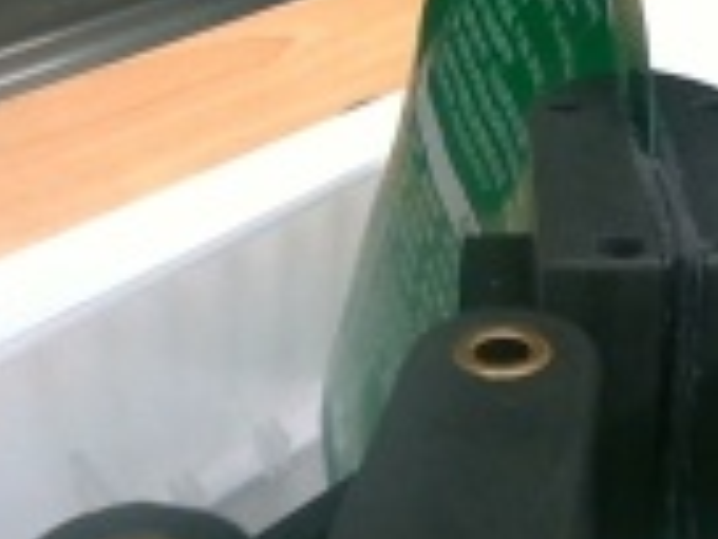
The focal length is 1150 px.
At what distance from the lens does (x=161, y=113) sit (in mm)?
415

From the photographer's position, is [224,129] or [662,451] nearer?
[662,451]

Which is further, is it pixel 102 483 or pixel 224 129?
pixel 224 129

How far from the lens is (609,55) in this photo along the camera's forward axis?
0.122m

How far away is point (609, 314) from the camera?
8.4cm

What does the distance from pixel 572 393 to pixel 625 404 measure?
0.049 ft

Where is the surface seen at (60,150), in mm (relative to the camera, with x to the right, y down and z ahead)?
(-97, -40, 401)

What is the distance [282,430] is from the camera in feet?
1.016

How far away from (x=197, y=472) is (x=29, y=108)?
176mm

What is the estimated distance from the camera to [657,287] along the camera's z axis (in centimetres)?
8.3

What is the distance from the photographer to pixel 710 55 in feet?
1.478

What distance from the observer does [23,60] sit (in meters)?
1.349

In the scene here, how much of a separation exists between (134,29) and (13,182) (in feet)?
3.435

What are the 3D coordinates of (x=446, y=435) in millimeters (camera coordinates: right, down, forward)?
(6, 10, 70)

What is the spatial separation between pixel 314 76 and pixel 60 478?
215 millimetres

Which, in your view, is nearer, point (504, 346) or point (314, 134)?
point (504, 346)

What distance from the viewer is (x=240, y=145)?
0.405 metres

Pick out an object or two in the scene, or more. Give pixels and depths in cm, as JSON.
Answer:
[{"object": "thin green foil", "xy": [504, 71], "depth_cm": 14.2}]
